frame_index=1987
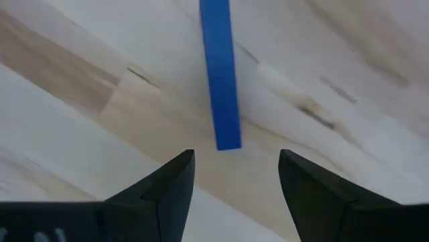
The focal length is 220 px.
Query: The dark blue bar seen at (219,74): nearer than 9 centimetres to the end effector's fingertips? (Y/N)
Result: Y
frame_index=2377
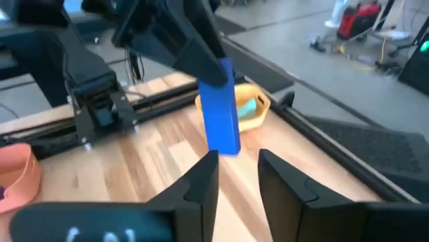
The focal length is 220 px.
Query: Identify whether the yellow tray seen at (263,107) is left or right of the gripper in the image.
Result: right
